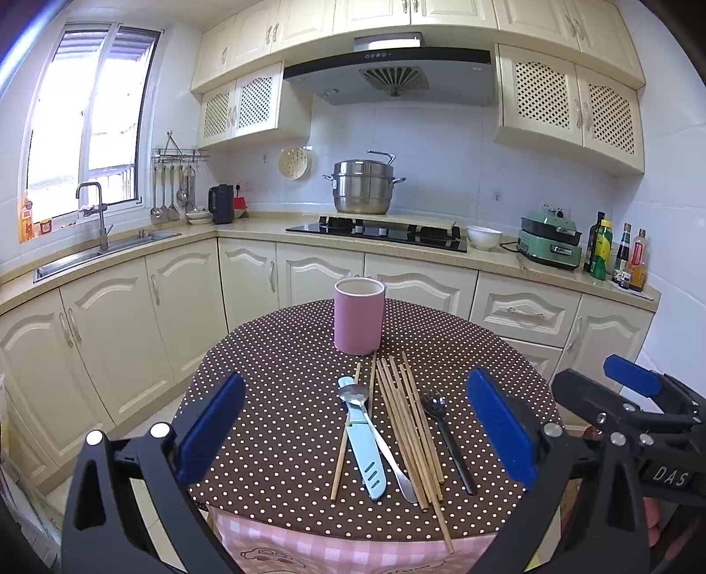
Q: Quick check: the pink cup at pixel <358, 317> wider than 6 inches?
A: no
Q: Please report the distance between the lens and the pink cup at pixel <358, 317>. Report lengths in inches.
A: Somewhere near 16.6 inches.
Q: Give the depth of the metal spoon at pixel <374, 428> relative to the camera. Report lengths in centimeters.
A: 28.1 centimeters from the camera.
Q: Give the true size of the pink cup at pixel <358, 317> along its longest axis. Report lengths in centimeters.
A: 13.5 centimeters.
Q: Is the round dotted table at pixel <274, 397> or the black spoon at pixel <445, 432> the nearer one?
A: The closer one is the black spoon.
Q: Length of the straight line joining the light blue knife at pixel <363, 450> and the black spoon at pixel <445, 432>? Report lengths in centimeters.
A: Approximately 10.3 centimeters.
